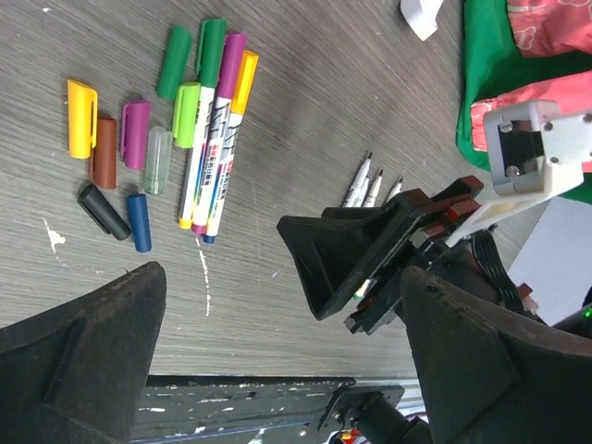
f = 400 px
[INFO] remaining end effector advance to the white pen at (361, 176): 20.1 cm.
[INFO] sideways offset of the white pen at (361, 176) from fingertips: Right by 7.3 cm.
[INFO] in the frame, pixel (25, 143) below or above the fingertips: Above.
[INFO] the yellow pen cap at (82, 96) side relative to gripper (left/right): Left.
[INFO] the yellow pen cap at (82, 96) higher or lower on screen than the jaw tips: Higher.
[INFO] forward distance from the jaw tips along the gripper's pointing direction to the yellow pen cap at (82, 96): 10.7 cm.
